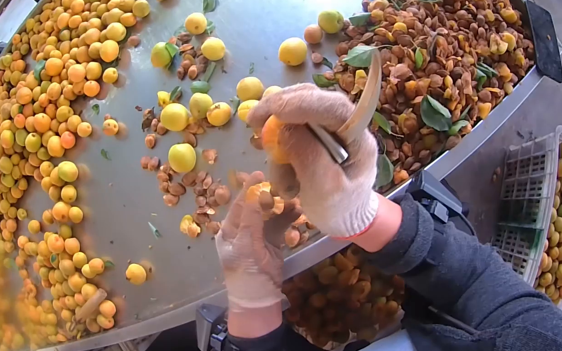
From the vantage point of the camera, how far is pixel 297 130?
7.33 inches

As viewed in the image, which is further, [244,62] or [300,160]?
[244,62]

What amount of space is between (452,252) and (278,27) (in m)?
0.438

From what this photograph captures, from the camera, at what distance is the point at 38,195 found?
1.929 ft

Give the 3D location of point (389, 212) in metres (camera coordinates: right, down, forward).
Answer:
(0.098, 0.035, 0.239)

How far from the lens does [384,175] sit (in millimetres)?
381

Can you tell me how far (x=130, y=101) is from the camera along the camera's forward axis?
19.65 inches

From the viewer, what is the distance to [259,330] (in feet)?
0.911

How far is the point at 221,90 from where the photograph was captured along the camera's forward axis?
18.05 inches

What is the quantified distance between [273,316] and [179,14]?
587 millimetres

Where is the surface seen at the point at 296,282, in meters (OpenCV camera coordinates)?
(0.036, 0.232, 0.579)

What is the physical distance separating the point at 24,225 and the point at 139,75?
54.9 centimetres

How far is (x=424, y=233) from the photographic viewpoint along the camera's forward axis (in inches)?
9.65

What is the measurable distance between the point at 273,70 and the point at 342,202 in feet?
1.029

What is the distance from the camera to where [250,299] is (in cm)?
27.0

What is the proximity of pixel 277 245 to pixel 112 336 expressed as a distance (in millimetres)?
417

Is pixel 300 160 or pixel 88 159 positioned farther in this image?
pixel 88 159

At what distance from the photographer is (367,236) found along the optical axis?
0.774 feet

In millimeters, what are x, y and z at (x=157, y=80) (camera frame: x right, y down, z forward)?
(-246, -188, 497)

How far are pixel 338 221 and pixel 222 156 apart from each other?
0.278 meters
